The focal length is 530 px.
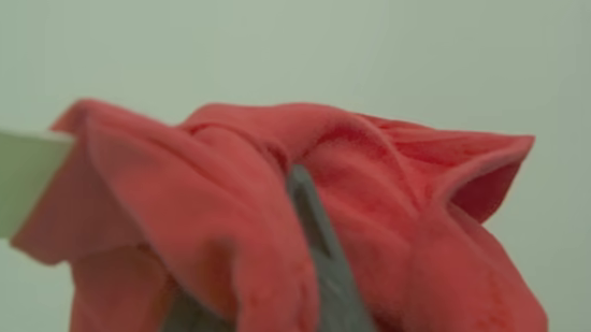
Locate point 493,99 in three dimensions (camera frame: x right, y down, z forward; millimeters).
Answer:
(283, -95, 764)

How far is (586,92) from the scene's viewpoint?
819mm

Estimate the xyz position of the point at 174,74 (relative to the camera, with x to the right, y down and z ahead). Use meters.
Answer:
(-0.137, -0.104, 0.590)

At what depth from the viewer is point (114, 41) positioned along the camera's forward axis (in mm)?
562

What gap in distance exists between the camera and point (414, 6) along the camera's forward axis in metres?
0.70

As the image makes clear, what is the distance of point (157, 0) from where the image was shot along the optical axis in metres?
0.58

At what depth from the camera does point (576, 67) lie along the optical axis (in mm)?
809

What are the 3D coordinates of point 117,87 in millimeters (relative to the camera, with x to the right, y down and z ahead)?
(-194, -86, 563)

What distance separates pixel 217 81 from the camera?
0.61 m

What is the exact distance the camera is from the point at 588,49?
81.2cm

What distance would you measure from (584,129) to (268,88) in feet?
1.68

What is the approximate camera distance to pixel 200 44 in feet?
1.97

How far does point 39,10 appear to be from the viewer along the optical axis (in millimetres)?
529

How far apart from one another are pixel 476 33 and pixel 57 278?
62.5 cm
